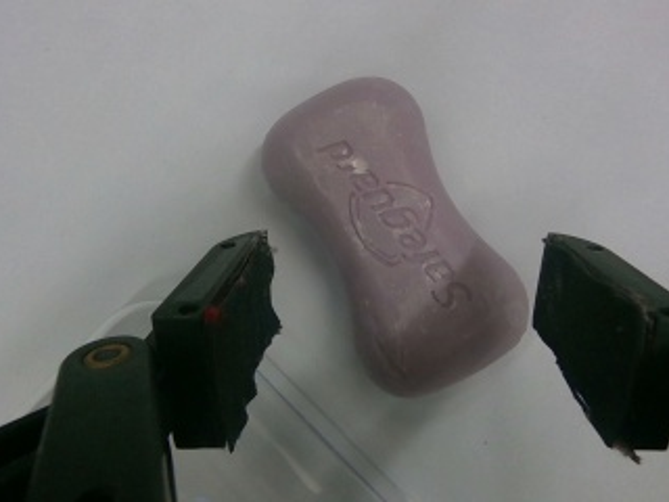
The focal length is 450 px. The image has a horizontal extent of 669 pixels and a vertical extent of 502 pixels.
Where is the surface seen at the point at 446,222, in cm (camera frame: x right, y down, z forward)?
(3.1, -0.8, 12.3)

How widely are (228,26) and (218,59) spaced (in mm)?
14

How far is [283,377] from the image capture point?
0.152m

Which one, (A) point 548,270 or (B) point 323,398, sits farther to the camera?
(B) point 323,398

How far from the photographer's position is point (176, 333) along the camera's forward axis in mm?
72

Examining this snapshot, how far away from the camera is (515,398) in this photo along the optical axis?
0.143 metres

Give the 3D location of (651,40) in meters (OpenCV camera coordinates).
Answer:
(0.114, -0.076, 0.154)

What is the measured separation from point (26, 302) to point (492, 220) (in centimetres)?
16.4

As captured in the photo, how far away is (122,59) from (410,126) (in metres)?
0.116

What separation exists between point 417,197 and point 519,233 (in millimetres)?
49

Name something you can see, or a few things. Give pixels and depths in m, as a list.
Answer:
- mauve soap bar [396,277]: 0.120 m

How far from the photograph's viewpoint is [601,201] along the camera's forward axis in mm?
148

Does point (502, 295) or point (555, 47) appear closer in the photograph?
point (502, 295)

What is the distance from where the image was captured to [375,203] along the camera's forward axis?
123mm

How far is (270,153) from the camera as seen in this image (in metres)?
0.132

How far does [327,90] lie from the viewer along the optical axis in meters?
0.135

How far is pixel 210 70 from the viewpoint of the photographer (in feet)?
0.554
